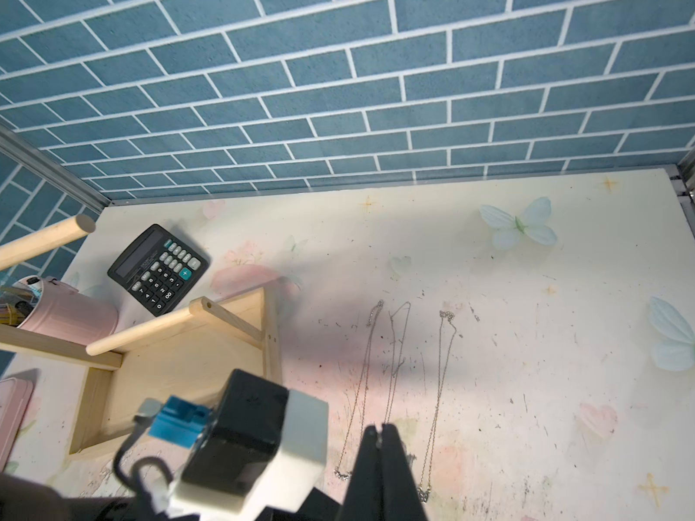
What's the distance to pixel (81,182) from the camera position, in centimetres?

The camera is 74.4 cm from pixel (81,182).

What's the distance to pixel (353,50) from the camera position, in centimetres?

The camera is 38.9 cm from pixel (353,50).

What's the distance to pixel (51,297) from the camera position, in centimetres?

The camera is 48.4 cm from pixel (51,297).

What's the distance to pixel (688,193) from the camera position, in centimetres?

The camera is 38.4 cm from pixel (688,193).

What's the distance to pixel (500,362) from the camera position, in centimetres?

The camera is 35.6 cm from pixel (500,362).

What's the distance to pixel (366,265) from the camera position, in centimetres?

The camera is 47.8 cm from pixel (366,265).

